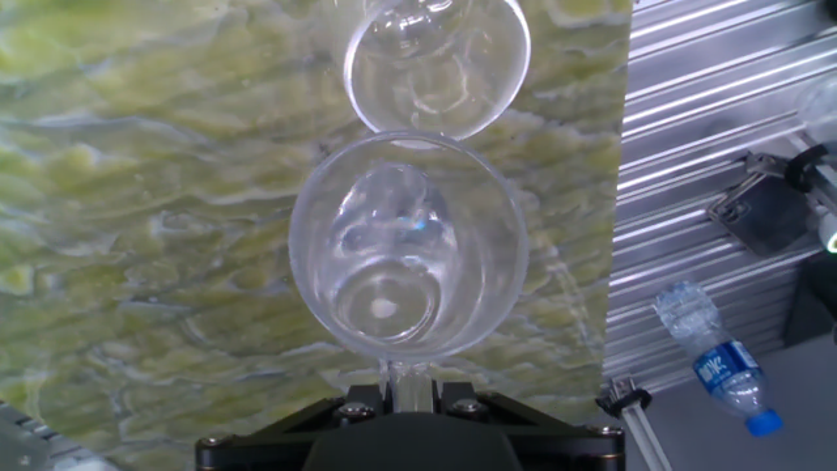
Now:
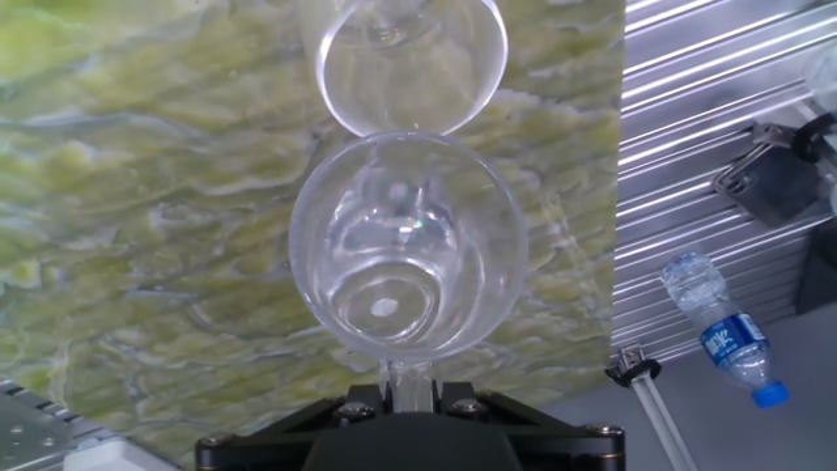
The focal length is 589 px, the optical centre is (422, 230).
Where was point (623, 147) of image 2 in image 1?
[621, 171]
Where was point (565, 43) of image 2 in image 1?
[571, 66]
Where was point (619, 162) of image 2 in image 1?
[617, 187]
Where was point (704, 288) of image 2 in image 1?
[696, 316]
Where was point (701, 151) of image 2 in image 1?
[696, 179]
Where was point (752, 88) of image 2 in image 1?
[747, 118]
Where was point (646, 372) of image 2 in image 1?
[637, 402]
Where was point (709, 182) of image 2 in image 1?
[703, 210]
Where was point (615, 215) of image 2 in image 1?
[611, 239]
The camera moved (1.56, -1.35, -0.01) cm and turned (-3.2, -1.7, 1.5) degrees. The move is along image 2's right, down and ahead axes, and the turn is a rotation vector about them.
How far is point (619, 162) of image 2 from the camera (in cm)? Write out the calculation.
Match in image 1: (617, 187)
Lens distortion: small
Without the rotation = (617, 187) rotated by (3.2, 1.7, -1.5) degrees = (636, 148)
Parallax in x = 636 - 619 = 17 px
Pixels from centre = 636 - 422 = 214 px
Depth = (focal length * move right - pixels from centre * move ahead) / parallax = (589 * 1.56 - 214 * (-0.01)) / 17 = (918.84 - (-2.14)) / 17 = 920.98 / 17 = 54.2 cm
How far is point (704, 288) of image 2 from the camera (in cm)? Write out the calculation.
Match in image 1: (696, 316)
Lens distortion: small
Without the rotation = (696, 316) rotated by (3.2, 1.7, -1.5) degrees = (718, 276)
Parallax in x = 718 - 704 = 14 px
Pixels from centre = 718 - 422 = 296 px
Depth = (focal length * move right - pixels from centre * move ahead) / parallax = (589 * 1.56 - 296 * (-0.01)) / 14 = (918.84 - (-2.96)) / 14 = 921.8 / 14 = 65.8 cm
